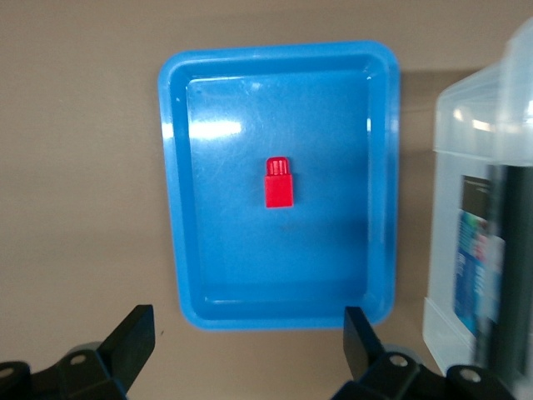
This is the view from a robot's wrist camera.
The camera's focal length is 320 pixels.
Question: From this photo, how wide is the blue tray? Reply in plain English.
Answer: Looks like 26.8 cm.

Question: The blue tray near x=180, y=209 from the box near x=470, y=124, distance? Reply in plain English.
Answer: Around 31.3 cm.

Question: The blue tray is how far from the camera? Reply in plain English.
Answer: It's about 38.4 cm away.

